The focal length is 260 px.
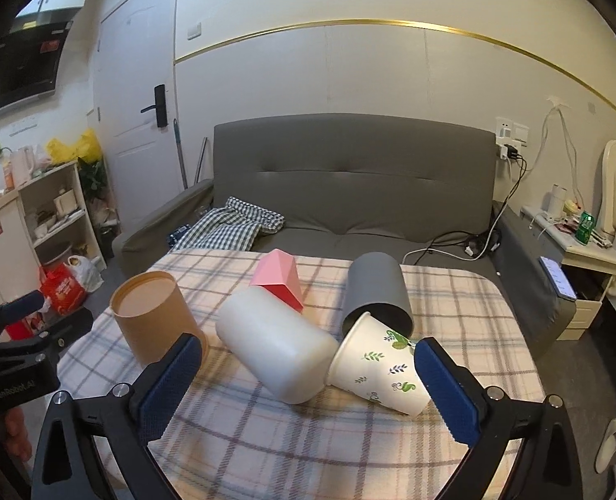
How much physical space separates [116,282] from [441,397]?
1.725 m

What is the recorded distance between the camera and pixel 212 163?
1140 mm

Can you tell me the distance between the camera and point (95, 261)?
1.324 m

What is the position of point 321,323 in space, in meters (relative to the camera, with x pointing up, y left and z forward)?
(-0.085, -0.015, 0.286)

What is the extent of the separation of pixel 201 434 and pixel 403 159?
911 millimetres

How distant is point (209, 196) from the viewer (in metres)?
1.090

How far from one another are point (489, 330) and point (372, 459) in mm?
213

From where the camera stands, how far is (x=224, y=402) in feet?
0.633

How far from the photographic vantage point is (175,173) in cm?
126.0

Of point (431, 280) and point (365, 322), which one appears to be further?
point (431, 280)

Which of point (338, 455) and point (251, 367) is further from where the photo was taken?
point (251, 367)

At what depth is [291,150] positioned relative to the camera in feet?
3.040

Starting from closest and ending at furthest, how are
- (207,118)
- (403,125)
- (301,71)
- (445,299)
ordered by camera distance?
1. (445,299)
2. (403,125)
3. (301,71)
4. (207,118)

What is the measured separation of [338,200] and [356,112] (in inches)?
14.55

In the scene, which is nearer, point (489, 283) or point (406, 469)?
point (406, 469)

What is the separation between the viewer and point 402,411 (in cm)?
16.3

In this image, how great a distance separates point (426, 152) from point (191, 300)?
83.7 cm

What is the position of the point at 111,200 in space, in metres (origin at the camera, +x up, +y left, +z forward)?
(0.410, 1.542, 1.547)

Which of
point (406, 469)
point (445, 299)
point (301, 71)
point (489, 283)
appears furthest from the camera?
point (301, 71)

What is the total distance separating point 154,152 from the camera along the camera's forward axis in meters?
1.235

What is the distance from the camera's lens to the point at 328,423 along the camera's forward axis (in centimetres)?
17.6

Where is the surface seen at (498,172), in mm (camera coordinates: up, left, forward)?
(332, -779, 802)

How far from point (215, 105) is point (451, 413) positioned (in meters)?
1.307
